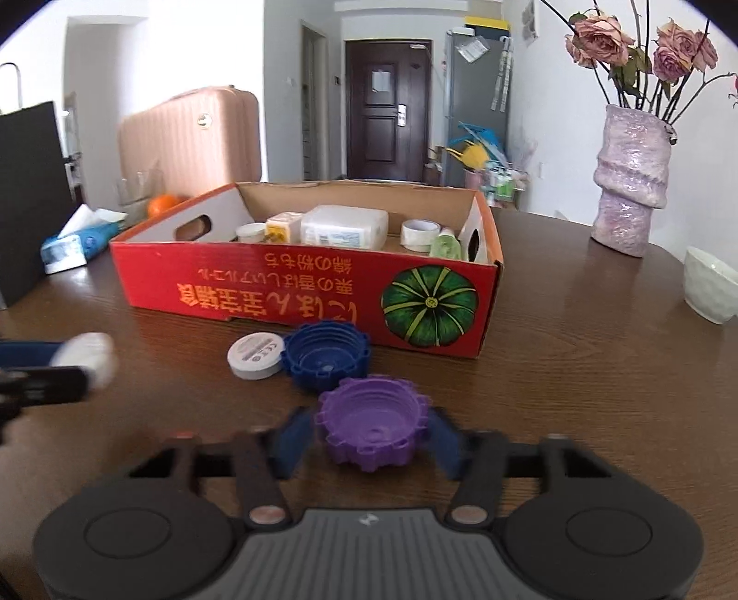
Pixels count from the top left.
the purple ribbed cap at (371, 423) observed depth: 14.5 centimeters
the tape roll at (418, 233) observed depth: 35.8 centimeters
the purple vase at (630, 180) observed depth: 36.6 centimeters
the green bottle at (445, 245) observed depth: 30.7 centimeters
